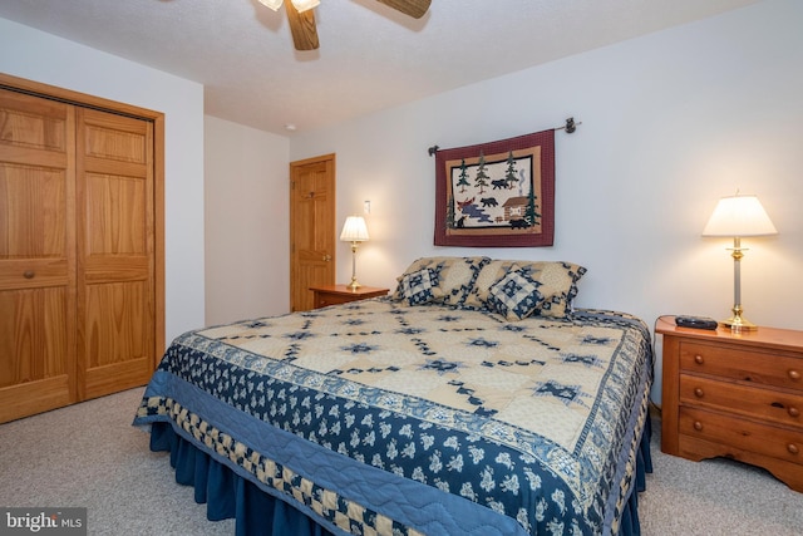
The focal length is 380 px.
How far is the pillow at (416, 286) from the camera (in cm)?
282.8
